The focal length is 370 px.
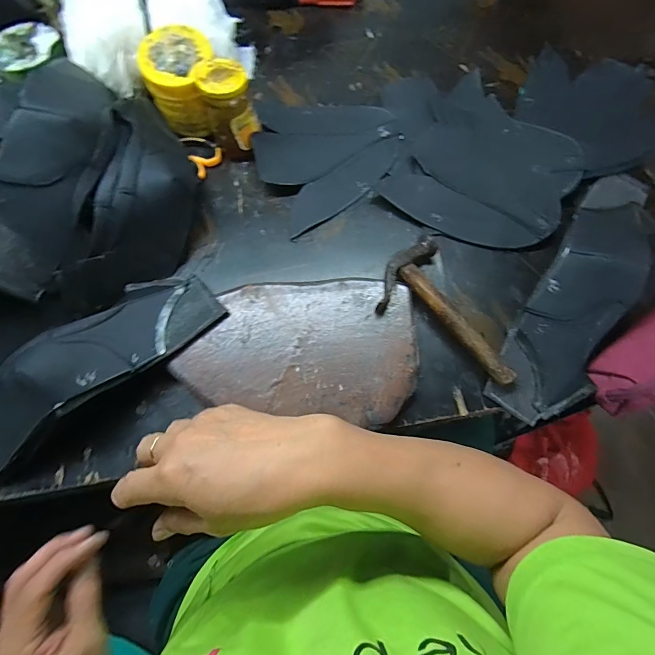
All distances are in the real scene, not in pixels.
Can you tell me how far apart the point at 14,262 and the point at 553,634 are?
0.525 m

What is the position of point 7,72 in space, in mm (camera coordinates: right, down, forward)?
(-439, -351, 519)

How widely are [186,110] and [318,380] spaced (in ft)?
1.283

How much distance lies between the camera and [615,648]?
0.170 metres

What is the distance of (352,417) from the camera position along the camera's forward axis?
38.2 cm

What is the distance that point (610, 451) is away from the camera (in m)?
1.104

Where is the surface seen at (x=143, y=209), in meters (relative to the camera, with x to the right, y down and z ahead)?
(-0.203, -0.131, 0.417)

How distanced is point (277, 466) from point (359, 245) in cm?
32.7

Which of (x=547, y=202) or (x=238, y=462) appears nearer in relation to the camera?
(x=238, y=462)

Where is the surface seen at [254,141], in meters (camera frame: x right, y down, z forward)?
(-0.097, -0.247, 0.495)

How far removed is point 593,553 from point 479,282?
0.307 m

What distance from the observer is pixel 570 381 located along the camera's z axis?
38.8cm

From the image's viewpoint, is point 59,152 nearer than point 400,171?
Yes

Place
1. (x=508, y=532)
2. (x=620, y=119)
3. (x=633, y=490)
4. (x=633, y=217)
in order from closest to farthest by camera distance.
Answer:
(x=508, y=532), (x=633, y=217), (x=620, y=119), (x=633, y=490)

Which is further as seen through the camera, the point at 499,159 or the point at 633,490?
the point at 633,490

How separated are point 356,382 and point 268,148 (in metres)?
0.331

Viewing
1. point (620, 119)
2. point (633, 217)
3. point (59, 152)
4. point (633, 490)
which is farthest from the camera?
point (633, 490)

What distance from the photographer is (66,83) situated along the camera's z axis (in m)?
0.439

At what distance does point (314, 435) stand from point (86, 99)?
0.469 metres

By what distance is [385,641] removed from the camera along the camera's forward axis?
213 mm

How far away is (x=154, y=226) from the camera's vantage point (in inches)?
17.09

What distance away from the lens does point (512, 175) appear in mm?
467

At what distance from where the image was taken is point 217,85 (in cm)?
43.1
